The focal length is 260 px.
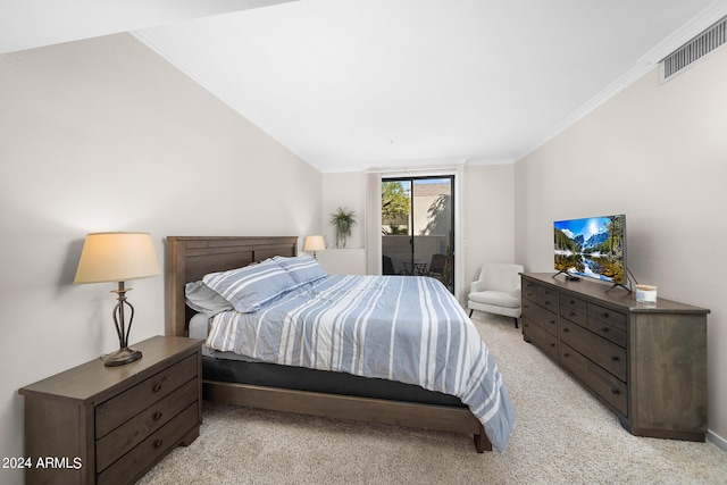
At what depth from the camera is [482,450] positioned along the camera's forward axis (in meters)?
1.58

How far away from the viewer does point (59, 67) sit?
1.37m

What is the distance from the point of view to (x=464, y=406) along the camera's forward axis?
1598 mm

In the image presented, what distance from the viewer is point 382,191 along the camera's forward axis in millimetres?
5316

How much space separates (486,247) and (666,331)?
3.11 metres

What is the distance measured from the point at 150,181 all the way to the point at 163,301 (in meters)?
0.86

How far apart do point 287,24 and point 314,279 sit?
7.32ft

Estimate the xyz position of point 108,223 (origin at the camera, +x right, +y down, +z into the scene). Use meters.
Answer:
(-1.52, -0.11, 1.57)

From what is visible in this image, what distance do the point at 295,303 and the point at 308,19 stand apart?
6.34ft

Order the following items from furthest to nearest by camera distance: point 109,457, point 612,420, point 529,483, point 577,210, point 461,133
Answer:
1. point 461,133
2. point 577,210
3. point 612,420
4. point 529,483
5. point 109,457

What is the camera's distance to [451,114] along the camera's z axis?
117 inches

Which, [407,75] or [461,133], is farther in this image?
[461,133]

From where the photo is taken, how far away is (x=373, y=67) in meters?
2.15

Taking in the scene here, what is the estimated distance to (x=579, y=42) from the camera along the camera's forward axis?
74.1 inches

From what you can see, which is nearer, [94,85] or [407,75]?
[94,85]

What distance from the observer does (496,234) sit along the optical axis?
186 inches

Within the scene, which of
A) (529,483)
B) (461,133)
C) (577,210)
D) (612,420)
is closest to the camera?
(529,483)

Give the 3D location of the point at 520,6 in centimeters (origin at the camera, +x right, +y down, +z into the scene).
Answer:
(94, -140, 157)

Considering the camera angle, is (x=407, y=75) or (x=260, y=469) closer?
(x=260, y=469)

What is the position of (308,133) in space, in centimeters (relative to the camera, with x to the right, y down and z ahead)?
(-72, -143, 347)

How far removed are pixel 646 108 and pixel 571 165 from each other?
99cm

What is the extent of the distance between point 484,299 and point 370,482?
3033 mm

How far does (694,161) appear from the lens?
177 centimetres
